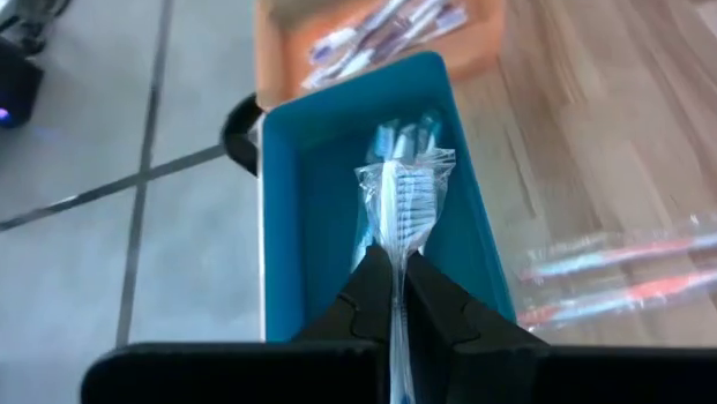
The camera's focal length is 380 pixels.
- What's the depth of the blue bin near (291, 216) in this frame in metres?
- approximately 0.4 meters
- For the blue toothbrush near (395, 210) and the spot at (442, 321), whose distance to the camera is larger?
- the blue toothbrush near (395, 210)
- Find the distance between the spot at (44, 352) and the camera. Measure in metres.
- approximately 1.7 meters
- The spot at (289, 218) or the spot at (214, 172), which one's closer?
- the spot at (289, 218)
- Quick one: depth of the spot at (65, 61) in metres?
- approximately 2.7 meters
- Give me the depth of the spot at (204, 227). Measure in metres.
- approximately 1.6 meters
